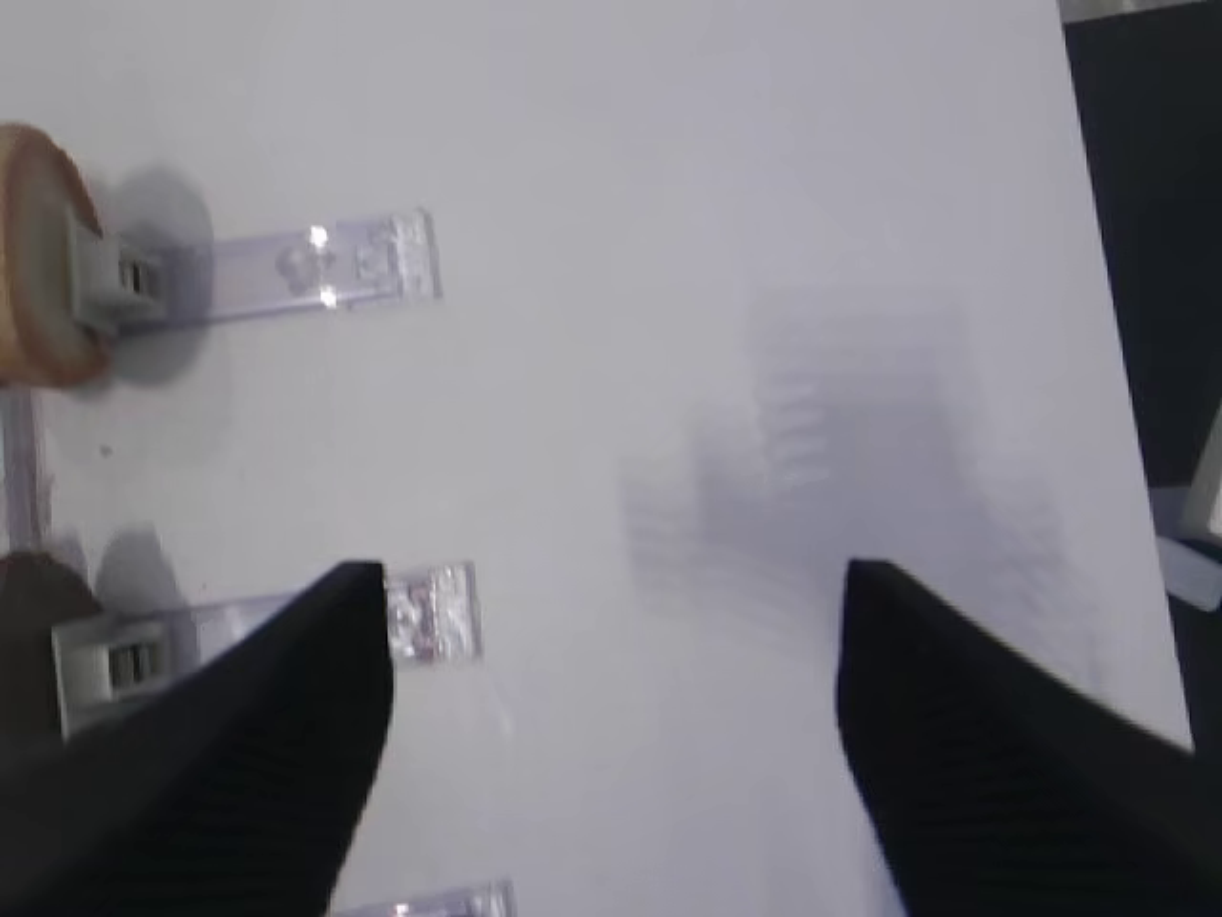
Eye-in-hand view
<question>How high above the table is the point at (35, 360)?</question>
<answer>Its height is 6.6 centimetres.</answer>
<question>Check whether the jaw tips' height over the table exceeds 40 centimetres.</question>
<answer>No.</answer>
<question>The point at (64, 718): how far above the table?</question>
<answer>Its height is 4.9 centimetres.</answer>
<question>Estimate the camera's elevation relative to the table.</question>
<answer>The camera is at 37.3 centimetres.</answer>
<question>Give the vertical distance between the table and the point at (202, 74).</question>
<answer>It's 0.0 centimetres up.</answer>
